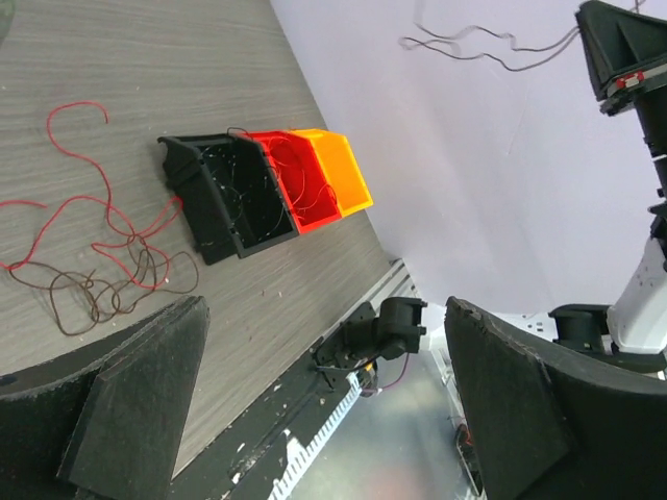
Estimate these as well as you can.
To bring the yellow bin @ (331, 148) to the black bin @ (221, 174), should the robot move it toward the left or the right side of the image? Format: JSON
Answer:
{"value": "left"}
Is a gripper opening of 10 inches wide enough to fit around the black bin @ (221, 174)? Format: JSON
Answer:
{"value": true}
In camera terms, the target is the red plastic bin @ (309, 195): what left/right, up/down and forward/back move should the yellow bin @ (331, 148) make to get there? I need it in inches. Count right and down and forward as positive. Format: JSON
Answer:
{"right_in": -1.5, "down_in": 4.0, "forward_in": -3.7}
